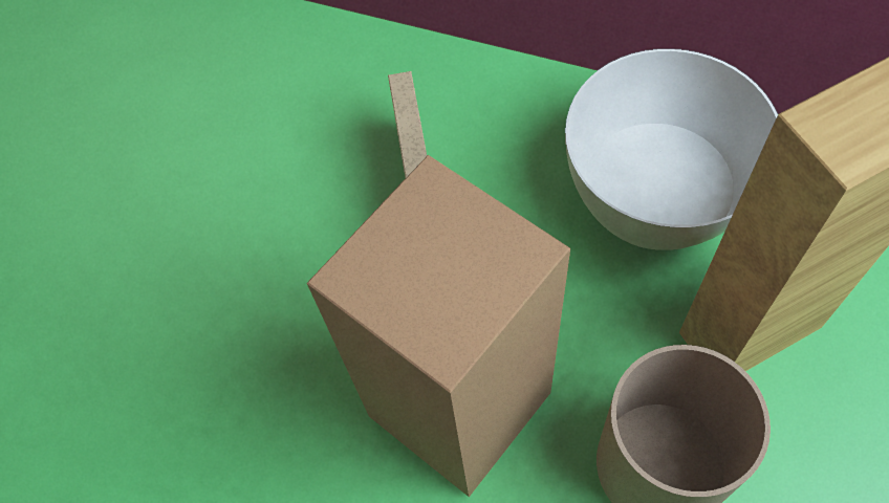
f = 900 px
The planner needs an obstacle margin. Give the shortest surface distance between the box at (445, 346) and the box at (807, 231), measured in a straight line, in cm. 9.7 cm.
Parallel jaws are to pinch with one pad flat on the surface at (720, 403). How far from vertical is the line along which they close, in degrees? 90°.
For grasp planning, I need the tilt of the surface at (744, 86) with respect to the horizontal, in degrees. 86°.
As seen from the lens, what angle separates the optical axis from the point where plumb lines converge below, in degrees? 27°.
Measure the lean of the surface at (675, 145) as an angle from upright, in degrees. 90°.
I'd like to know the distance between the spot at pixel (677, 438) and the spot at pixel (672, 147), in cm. 21.7 cm.
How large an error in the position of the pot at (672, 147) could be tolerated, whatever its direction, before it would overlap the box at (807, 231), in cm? 3.0 cm.
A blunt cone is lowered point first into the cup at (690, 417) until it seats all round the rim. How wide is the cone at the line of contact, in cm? 7.7 cm.
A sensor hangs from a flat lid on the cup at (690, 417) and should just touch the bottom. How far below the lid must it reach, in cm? 9.8 cm.
